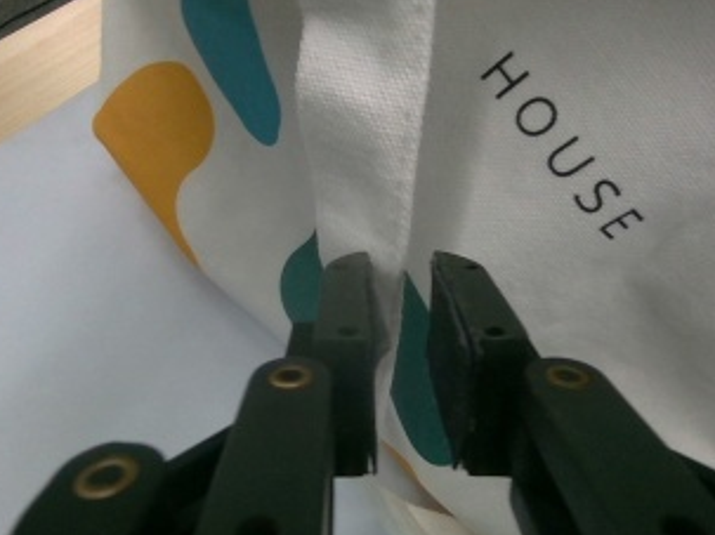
What distance is the spot at pixel x=345, y=135 from the camera at? Answer in mm.
Answer:
98 millimeters
Is the spot at pixel x=388, y=522 nearer the camera than the spot at pixel x=659, y=34 is? True or false?
Answer:
false
More than 50 millimeters between the camera and the white strap at x=371, y=123? True or false?
Answer:
true
How far apart are the spot at pixel x=659, y=34 and the white strap at x=371, y=123 in real space, point to point? Answer in mm.
Answer:
71 millimeters
is the spot at pixel x=303, y=173 further away than 400 millimeters from cam
True or false?
Answer:
false
Quick sanity check: the spot at pixel x=515, y=199 more than 280 millimeters out from the camera? True or false?
Answer:
false
dist the spot at pixel x=404, y=60 to the spot at pixel x=303, y=173? Answer in mm.
Answer:
113 millimeters
